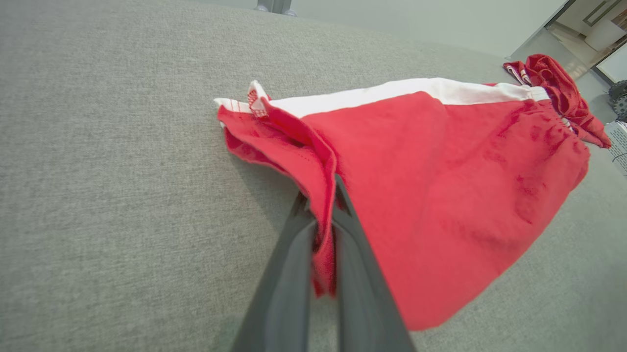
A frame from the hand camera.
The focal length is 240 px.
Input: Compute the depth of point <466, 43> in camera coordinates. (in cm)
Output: 82.0
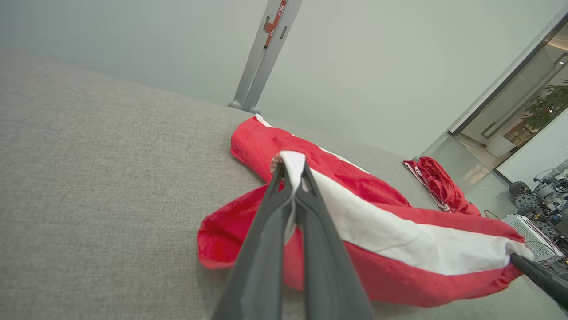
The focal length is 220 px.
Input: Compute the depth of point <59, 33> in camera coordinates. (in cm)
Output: 47.4
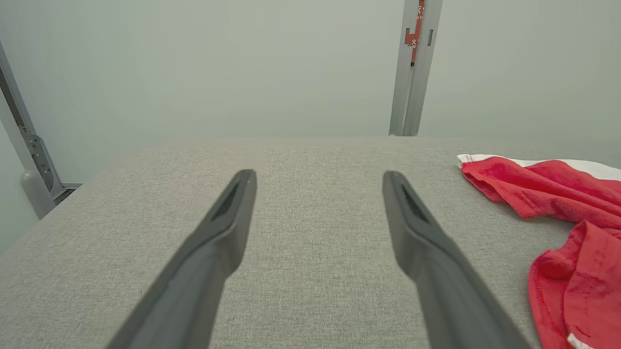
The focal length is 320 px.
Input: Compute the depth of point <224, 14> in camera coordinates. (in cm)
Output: 68.5
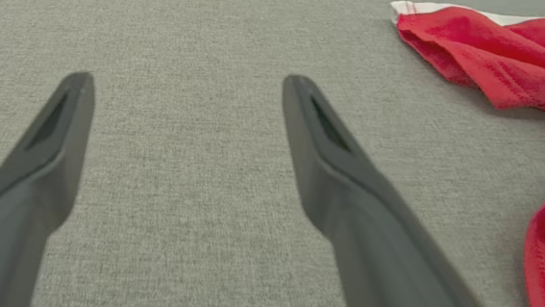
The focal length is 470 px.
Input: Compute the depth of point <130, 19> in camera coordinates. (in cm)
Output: 32.1
